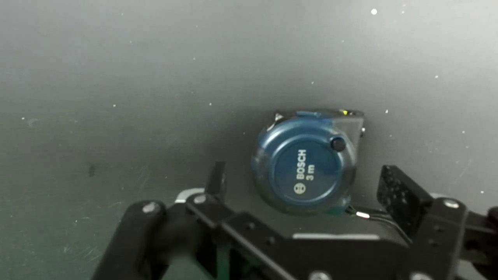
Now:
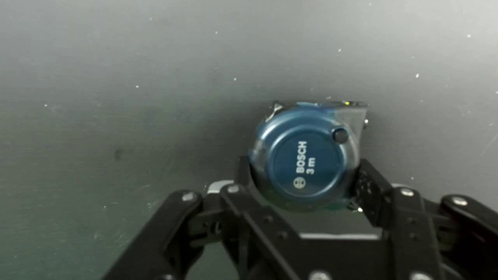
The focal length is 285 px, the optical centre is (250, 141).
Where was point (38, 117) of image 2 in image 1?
[15, 129]
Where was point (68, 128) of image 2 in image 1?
[44, 141]
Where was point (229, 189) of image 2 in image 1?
on the gripper
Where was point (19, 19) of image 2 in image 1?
[1, 34]
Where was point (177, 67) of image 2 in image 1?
[154, 89]
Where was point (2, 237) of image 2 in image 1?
out of view
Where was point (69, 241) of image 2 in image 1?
[38, 253]
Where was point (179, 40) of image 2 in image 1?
[157, 63]
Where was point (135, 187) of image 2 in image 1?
[108, 203]
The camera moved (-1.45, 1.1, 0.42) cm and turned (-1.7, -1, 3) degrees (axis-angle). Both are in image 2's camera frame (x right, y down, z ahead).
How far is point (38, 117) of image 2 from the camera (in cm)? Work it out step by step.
Same point in image 1: (15, 129)
Lens distortion: small
With the camera's turn undone = (15, 129) rotated by (1.7, 1, -3) degrees = (22, 133)
Shift in x = 22 − 38 = -16 px
Pixels from centre = 22 − 250 = -228 px
Depth = (focal length × move right − pixels from centre × move ahead) ÷ shift = (285 × (-1.45) − (-228) × 0.42) ÷ (-16) = (-413.25 − (-95.76)) ÷ (-16) = -317.49 ÷ (-16) = 19.8 cm
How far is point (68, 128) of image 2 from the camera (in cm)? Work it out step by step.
Same point in image 1: (44, 141)
Lens distortion: small
With the camera's turn undone = (44, 141) rotated by (1.7, 1, -3) degrees = (52, 143)
Shift in x = 52 − 68 = -16 px
Pixels from centre = 52 − 250 = -198 px
Depth = (focal length × move right − pixels from centre × move ahead) ÷ shift = (285 × (-1.45) − (-198) × 0.42) ÷ (-16) = (-413.25 − (-83.16)) ÷ (-16) = -330.09 ÷ (-16) = 20.6 cm
